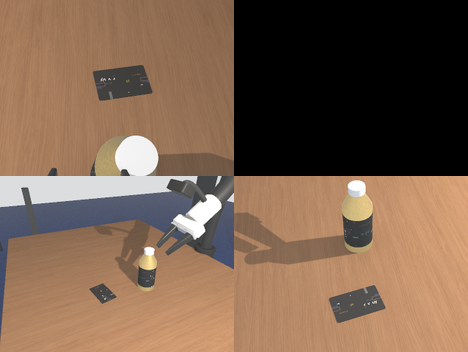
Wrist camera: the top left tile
Operator: Between the bottle at 127,158 and the card at 121,82, which is further from where the shot was taken? Answer in a sentence.
Robot: The card is farther.
Operator: Kindly provide the distance between the card at 121,82 and the bottle at 127,158. Tell me briefly.
Robot: Looks like 0.204 meters.
Operator: What depth does the camera see the point at 162,172 at? Tell me briefly.
Robot: 0.297 meters from the camera.
Operator: How far from the camera would you say the point at 162,34 is? Tell me briefly.
Robot: Somewhere near 0.421 meters.
Operator: how far away is the point at 32,65 from the point at 162,172
Tell me briefly.
Robot: approx 0.251 meters
Operator: What's the camera's distance to the point at 10,32? Tell me briefly.
Robot: 0.368 meters, roughly.
